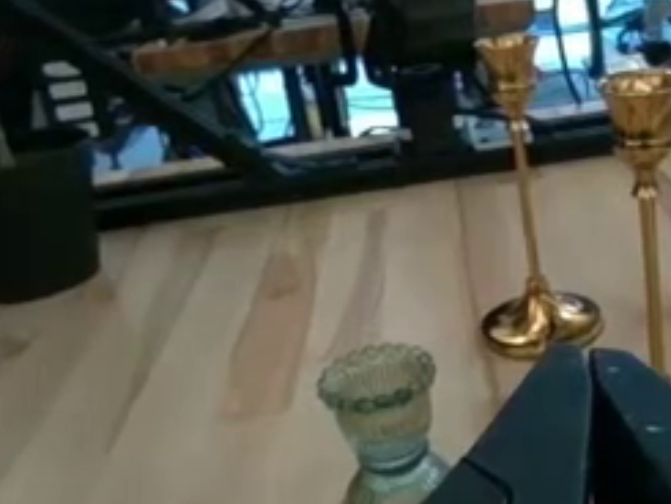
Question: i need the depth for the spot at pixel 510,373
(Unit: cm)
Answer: 44.4cm

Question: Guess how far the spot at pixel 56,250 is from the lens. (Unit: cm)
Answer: 67.4cm

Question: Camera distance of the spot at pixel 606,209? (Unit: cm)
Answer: 62.1cm

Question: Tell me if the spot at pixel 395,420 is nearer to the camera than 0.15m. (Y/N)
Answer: N

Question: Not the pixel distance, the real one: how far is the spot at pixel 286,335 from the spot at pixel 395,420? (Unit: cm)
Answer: 26.9cm

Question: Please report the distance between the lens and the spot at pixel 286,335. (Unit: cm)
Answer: 53.9cm

